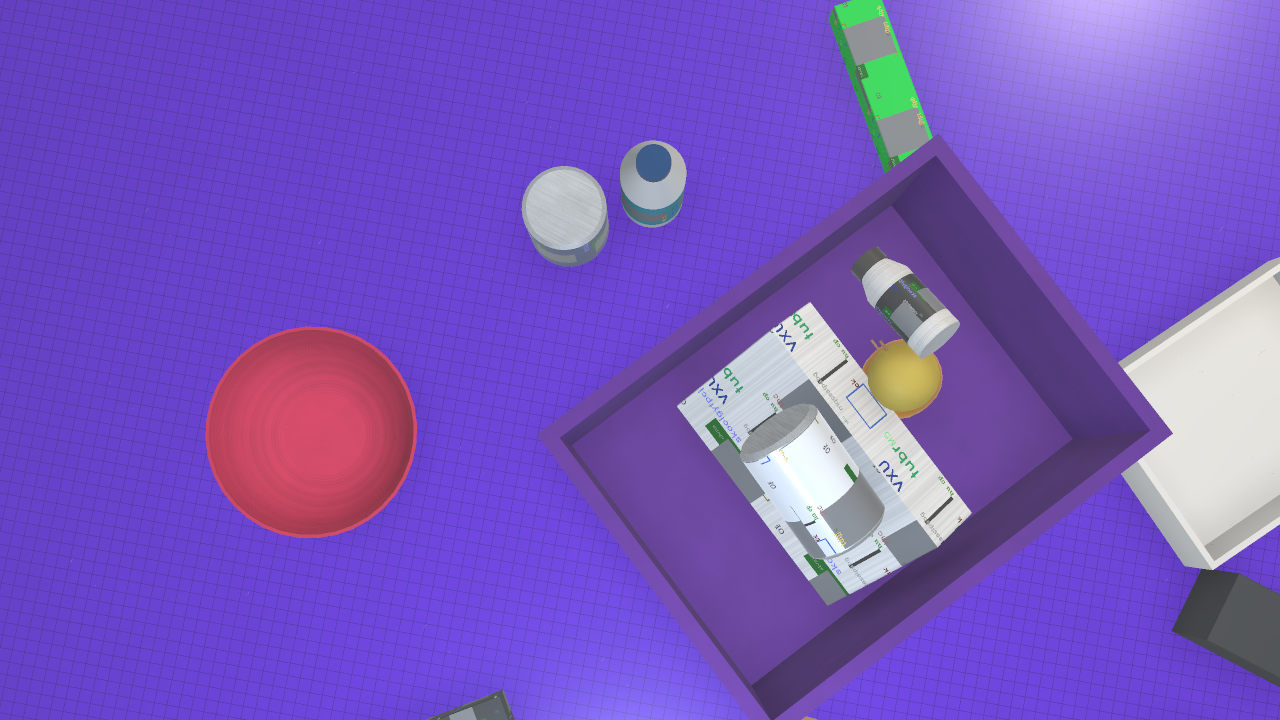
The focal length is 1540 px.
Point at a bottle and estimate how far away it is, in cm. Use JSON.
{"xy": [652, 183], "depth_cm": 130.6}
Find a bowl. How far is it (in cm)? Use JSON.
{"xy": [311, 432], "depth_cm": 142.3}
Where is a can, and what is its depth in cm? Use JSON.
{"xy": [812, 482], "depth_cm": 121.6}
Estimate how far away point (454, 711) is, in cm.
137.6
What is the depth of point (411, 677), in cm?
140.8
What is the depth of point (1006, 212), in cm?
144.4
